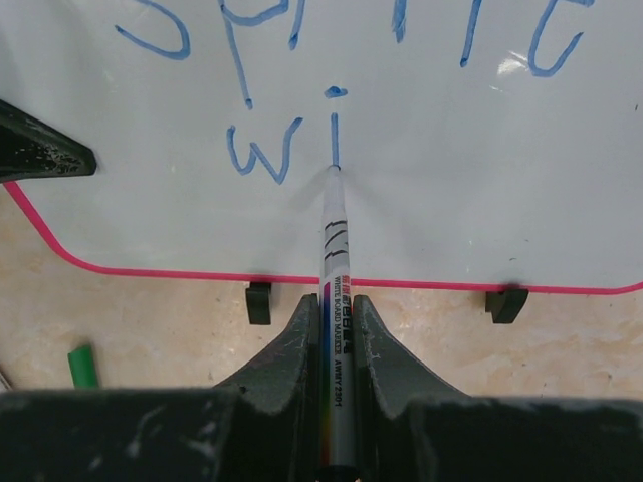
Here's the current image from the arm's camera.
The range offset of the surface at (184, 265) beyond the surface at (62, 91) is 8.4 cm.
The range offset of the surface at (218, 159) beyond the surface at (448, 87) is 3.4 cm.
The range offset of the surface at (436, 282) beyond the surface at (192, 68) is 9.5 cm.
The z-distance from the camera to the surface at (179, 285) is 28.1 cm.
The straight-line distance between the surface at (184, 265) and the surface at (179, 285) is 3.4 cm.
